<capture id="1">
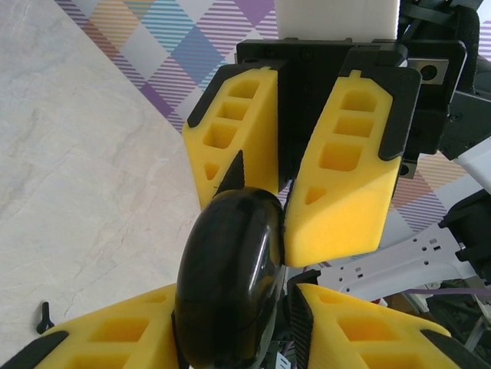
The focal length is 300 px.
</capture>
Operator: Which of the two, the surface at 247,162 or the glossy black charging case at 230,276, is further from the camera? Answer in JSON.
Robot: {"estimate": "surface at 247,162"}
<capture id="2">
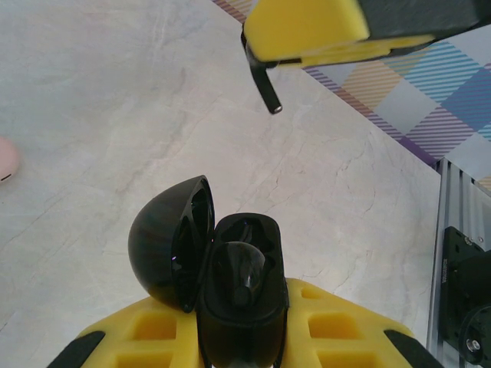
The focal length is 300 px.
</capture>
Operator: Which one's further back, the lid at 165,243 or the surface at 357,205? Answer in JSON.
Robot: {"estimate": "surface at 357,205"}
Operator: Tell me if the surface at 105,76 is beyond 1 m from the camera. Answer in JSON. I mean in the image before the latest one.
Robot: {"estimate": false}
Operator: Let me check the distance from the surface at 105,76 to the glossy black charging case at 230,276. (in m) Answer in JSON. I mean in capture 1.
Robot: {"estimate_m": 0.623}
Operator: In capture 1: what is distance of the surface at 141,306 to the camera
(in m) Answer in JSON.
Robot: {"estimate_m": 0.070}
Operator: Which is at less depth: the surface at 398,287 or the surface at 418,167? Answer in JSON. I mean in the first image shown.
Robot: {"estimate": "surface at 398,287"}
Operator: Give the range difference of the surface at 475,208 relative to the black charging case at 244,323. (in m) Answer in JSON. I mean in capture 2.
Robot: {"estimate_m": 0.497}
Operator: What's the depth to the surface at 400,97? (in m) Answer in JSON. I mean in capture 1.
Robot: {"estimate_m": 0.090}
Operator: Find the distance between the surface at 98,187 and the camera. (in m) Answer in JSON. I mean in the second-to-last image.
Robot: {"estimate_m": 0.440}
